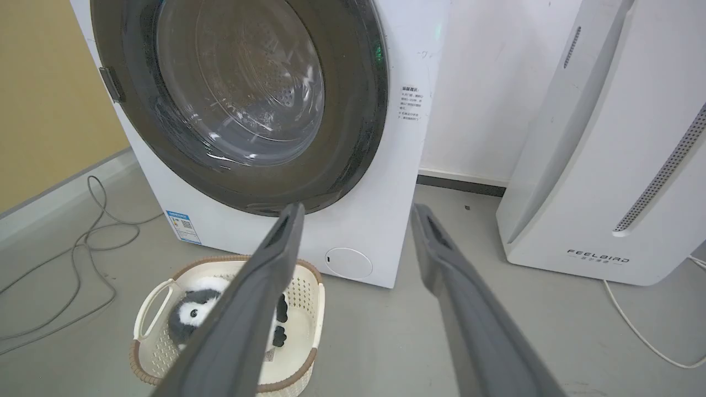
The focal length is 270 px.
Looking through the camera, the point at <268, 143> is about 52.2 centimeters away.
The z-distance from the camera to the point at <283, 337> is 51.2 centimeters.
The distance between the camera and the point at <616, 240> comes out to 59.5 centimeters.
As the crow flies, the point at <616, 240> to the point at <449, 135> is 51.4 centimeters.
The distance between the camera and the point at <504, 321> comes out to 6.2 centimeters.
Weighing the point at <428, 363> against the point at <449, 135> for camera distance, the nearer is the point at <428, 363>.
The image puts the point at <610, 75> at a depth of 42.9 centimeters.
As the crow flies, the point at <428, 363> to the point at <504, 321> is 58.4 centimeters.
